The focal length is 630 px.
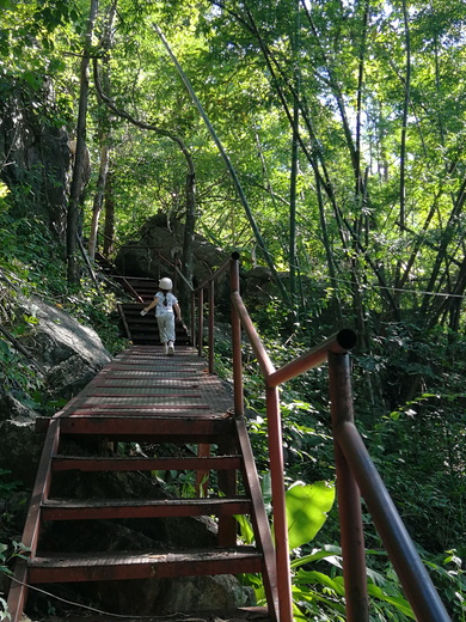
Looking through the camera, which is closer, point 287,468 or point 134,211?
point 287,468

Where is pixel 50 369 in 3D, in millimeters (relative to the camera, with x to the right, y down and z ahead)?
(-1458, 459, 5026)

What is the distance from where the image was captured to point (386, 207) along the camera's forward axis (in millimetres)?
11046

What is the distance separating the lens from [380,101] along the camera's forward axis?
9.60m

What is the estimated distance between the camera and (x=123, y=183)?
1552 cm

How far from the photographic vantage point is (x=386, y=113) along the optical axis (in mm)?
11426

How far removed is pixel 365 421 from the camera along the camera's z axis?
280 inches

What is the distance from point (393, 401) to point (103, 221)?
13.3 metres

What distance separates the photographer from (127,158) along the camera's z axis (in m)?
15.5

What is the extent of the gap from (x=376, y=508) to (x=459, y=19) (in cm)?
910

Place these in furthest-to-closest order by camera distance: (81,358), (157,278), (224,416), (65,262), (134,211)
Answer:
(134,211), (157,278), (65,262), (81,358), (224,416)

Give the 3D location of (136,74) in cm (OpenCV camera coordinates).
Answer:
(-221, -543, 1410)

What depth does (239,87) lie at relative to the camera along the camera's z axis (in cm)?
1022

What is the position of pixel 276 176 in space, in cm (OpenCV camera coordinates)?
(99, -306, 1424)

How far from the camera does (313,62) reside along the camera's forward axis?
24.3ft

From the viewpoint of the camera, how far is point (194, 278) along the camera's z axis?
14.4 metres

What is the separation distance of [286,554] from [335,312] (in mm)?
6949

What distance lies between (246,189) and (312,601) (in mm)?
11257

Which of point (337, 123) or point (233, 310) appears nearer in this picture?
point (233, 310)

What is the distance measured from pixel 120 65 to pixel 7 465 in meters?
11.3

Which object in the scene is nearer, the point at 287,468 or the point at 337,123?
the point at 287,468

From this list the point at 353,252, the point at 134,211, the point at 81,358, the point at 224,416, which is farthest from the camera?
the point at 134,211

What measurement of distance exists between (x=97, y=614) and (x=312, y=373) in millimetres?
5383
